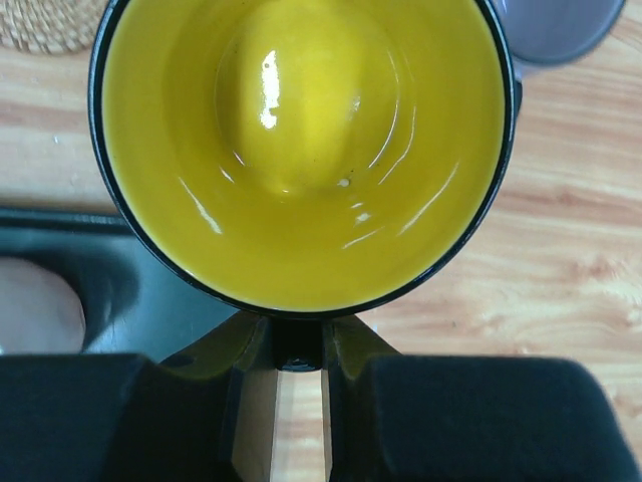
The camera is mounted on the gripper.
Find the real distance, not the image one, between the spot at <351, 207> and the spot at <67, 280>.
approx 20.7 centimetres
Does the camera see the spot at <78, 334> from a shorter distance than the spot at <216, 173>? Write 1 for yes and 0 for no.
0
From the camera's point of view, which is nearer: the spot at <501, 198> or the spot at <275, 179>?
The spot at <275, 179>, by the look of it.
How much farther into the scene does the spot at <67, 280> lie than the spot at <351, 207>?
Something like 11.9 centimetres.
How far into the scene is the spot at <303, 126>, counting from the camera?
11.9 centimetres, roughly.
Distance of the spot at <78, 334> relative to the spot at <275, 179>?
roughly 17.7 centimetres
